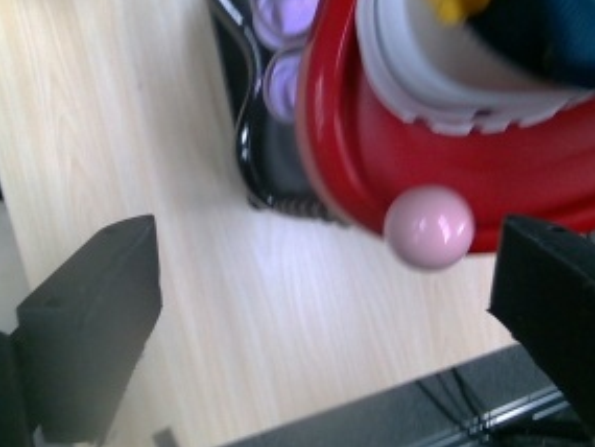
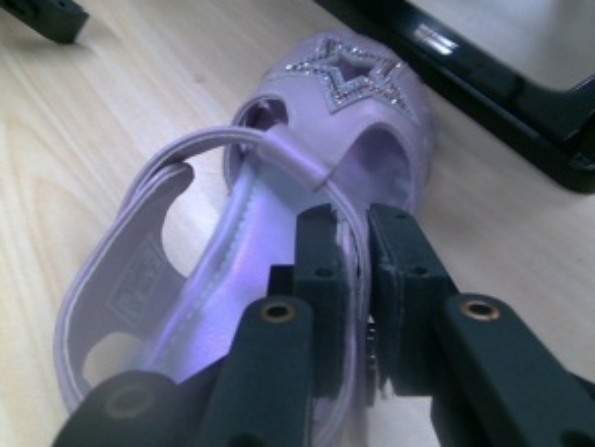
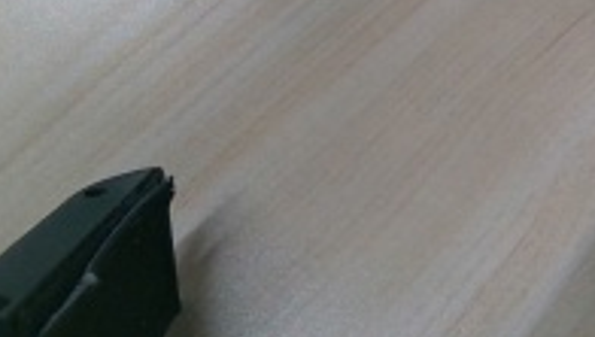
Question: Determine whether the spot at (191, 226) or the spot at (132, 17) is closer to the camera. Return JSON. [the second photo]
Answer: {"answer": "spot at (191, 226)"}

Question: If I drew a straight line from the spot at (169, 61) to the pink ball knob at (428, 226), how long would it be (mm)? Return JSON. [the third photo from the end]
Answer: {"answer_mm": 385}

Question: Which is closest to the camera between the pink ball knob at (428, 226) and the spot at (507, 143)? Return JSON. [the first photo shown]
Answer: {"answer": "pink ball knob at (428, 226)"}

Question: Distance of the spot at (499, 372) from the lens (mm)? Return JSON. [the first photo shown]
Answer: {"answer_mm": 1402}

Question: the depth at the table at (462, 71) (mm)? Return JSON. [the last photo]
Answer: {"answer_mm": 121}

